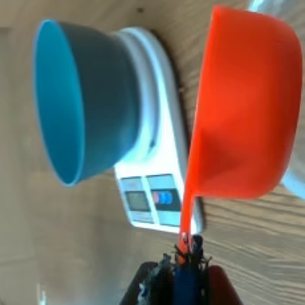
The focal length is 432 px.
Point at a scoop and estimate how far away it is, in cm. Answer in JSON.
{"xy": [239, 106], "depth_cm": 12.1}
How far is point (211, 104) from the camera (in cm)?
12.0
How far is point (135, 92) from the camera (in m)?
0.405
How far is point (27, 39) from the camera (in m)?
0.940
